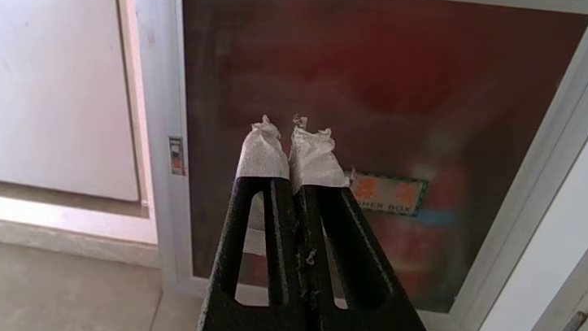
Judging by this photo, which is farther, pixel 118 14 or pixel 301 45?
pixel 118 14

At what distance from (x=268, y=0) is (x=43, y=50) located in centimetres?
60.5

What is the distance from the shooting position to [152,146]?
0.949 m

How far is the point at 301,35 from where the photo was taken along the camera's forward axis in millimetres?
785

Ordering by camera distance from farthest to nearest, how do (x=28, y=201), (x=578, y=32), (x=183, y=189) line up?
(x=28, y=201), (x=183, y=189), (x=578, y=32)

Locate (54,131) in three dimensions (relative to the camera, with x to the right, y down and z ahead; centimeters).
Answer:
(-57.9, -8.3, 123.3)

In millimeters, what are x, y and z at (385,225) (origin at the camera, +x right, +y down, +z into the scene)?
(171, 113, 1018)

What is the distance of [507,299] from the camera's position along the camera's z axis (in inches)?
41.40

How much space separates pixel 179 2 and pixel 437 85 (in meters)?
0.406

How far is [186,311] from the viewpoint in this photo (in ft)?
4.433

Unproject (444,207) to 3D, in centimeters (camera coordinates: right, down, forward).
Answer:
(26.6, 7.6, 97.3)

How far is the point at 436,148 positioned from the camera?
890 millimetres

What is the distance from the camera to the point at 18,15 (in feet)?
3.425

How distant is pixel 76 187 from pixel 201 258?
0.448 meters

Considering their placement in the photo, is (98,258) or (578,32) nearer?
(578,32)

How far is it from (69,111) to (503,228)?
0.949 metres

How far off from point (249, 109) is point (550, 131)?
464 millimetres

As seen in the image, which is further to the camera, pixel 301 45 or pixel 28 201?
pixel 28 201

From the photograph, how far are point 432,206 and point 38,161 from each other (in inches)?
37.73

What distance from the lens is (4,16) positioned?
1.049 metres

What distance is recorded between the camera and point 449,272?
107.8cm

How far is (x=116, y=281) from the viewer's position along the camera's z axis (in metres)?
1.410

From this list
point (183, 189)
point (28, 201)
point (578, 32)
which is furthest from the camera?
point (28, 201)
